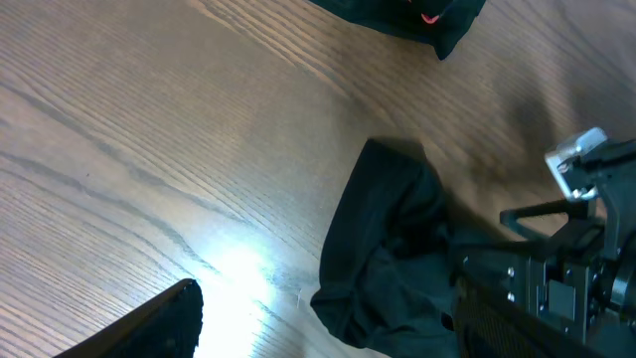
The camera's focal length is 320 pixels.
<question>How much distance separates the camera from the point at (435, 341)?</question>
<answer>Approx. 36.4 cm</answer>
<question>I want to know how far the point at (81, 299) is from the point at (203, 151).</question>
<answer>Approx. 21.4 cm</answer>
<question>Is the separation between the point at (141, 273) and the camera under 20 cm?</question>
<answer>No</answer>
